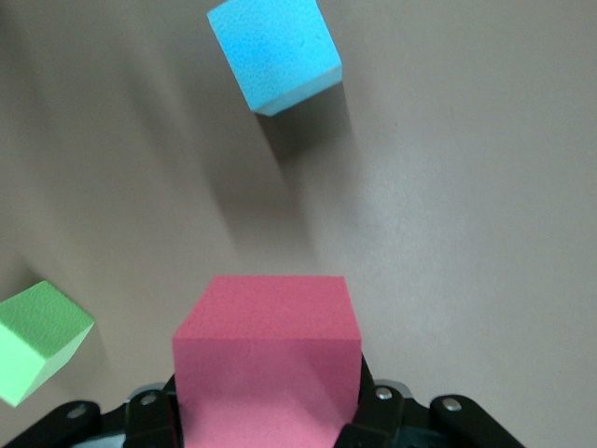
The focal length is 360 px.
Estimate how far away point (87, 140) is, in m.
0.288
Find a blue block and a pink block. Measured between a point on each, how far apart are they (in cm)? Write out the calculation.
Blue block: pixel (276, 42), depth ≈ 20.1 cm
Pink block: pixel (266, 347), depth ≈ 10.5 cm
Difference in the image plane ≈ 13.8 cm
Depth difference = 20.1 − 10.5 = 9.6 cm
Straight-line distance = √(difference in the image plane² + depth difference²) = √(13.8² + 9.6²) = 16.8 cm
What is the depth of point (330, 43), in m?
0.199
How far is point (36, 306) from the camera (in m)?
0.296
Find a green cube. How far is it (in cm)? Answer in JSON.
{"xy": [44, 327], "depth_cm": 28.8}
